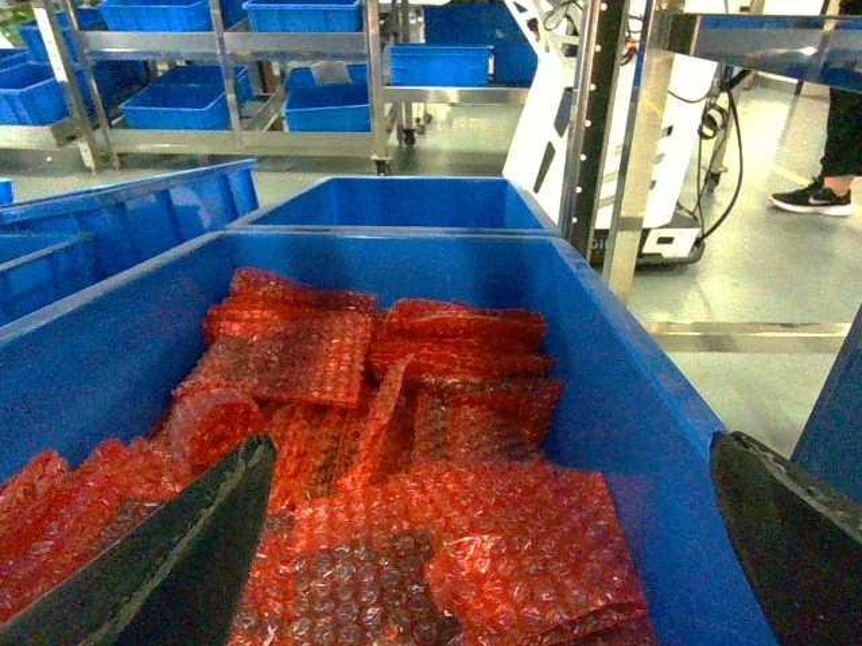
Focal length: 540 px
1. How far is the blue bin seen at x=115, y=346 laterally from where the fingertips are? (Unit: centimeters)
About 23.3cm left.
2. gripper pushed 39cm where it points... still short of the blue bin seen at x=115, y=346? (Y/N)
N.
